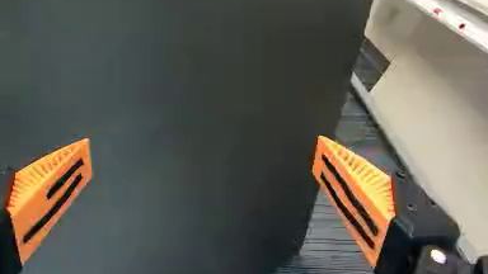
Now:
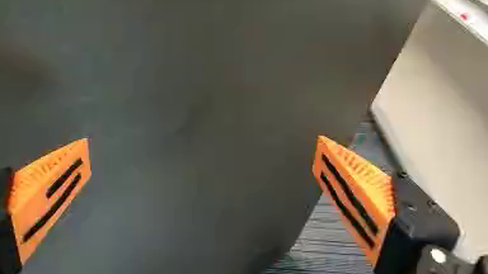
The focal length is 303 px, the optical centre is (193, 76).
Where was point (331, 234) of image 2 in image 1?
[339, 232]
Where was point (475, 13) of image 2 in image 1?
[446, 7]
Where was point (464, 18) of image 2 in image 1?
[436, 13]
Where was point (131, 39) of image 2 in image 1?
out of view
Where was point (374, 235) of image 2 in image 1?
on the gripper
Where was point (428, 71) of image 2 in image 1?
[420, 70]
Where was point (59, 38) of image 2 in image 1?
out of view
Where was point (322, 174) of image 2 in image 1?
on the gripper
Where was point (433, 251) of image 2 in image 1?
on the gripper
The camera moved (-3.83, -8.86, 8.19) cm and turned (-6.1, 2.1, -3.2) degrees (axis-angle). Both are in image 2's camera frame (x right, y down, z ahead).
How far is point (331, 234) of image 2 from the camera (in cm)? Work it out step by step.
Same point in image 1: (339, 232)
Lens distortion: small
With the camera's turn undone = (339, 232) rotated by (6.1, -2.1, 3.2) degrees = (312, 198)
Shift in y = 198 − 234 = -36 px
Pixels from centre = 198 − 76 = 122 px
Depth = (focal length × move down − pixels from centre × move ahead) ÷ shift = (303 × (-8.86) − 122 × 8.19) ÷ (-36) = (-2684.58 − 999.18) ÷ (-36) = -3683.76 ÷ (-36) = 102.3 cm
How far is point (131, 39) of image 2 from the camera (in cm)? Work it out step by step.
Same point in image 1: out of view, so can't triangulate
Depth ≈ 20.7 cm
